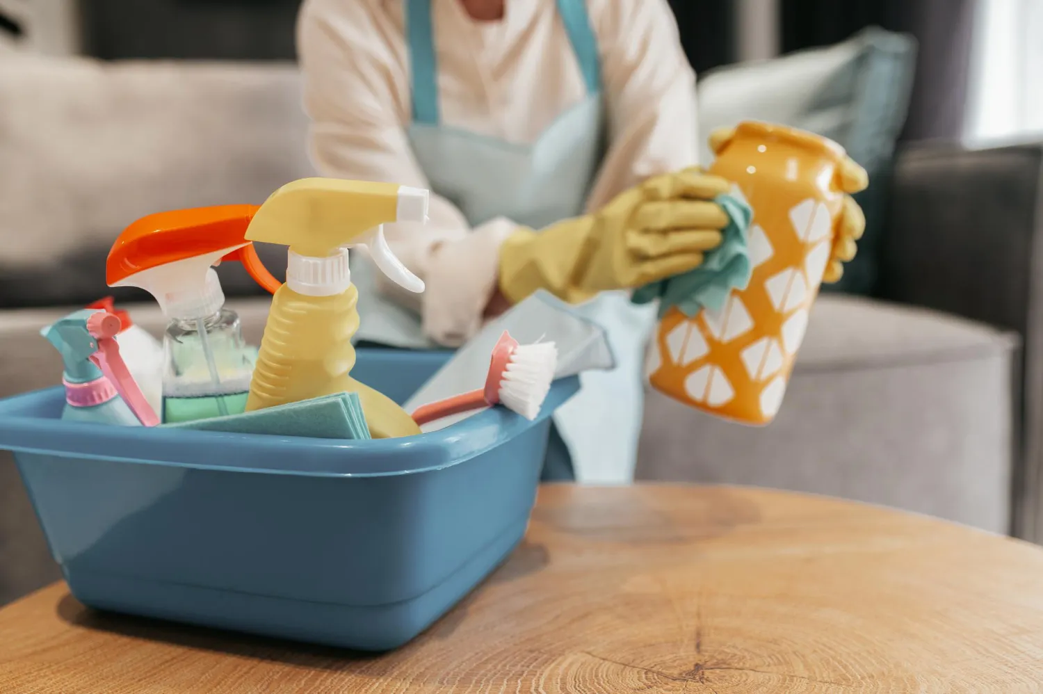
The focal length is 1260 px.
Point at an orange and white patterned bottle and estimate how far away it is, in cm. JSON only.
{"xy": [777, 287], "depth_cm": 115.1}
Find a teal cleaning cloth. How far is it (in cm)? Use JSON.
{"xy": [294, 420], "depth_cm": 89.7}
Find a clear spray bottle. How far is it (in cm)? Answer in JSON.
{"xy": [194, 302], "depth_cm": 96.2}
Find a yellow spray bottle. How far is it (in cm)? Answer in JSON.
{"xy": [327, 291], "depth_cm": 92.4}
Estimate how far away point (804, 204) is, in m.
1.123
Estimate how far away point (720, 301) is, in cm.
117.2
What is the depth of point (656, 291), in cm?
126.2
